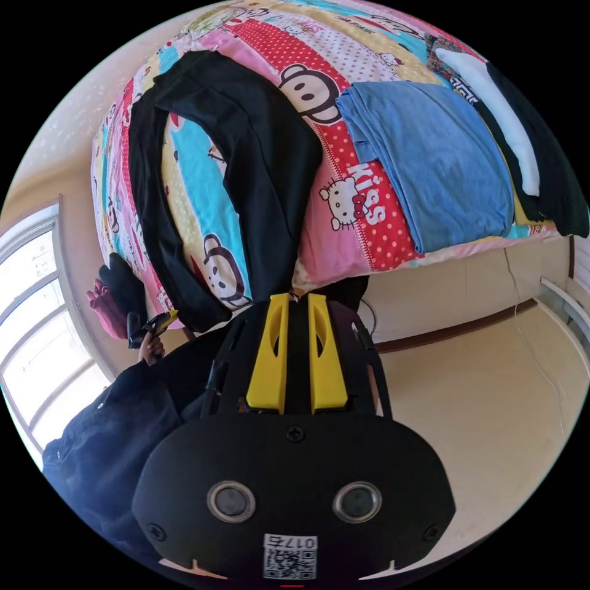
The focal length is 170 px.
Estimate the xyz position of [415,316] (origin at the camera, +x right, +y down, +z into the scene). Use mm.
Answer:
(645, 77, 797)

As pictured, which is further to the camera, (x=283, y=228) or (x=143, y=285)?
(x=143, y=285)

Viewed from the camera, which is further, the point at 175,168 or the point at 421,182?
the point at 175,168

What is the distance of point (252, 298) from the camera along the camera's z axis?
33.5cm

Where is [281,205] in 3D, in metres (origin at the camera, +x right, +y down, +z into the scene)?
(-0.022, -0.142, 0.232)

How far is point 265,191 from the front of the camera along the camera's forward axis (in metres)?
0.233

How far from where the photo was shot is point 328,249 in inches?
10.29

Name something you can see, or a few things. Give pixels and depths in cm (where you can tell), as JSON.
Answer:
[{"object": "cartoon-print bedspread", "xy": [350, 196], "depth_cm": 22.5}, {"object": "black pants", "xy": [264, 160], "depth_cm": 21.6}, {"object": "window", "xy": [37, 319]}, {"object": "folded blue garment", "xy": [430, 166]}]

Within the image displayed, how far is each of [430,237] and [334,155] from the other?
19.3cm

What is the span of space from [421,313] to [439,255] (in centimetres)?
71.4

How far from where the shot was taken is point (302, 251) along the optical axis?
0.274 meters

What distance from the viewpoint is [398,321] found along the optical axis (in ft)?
2.767

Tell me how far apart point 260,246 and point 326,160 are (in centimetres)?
17.7

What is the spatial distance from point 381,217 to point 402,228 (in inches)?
1.41

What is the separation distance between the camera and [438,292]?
2.347ft

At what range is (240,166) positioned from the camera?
9.47 inches

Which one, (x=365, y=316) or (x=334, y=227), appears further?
(x=365, y=316)

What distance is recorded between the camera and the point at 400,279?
767 millimetres
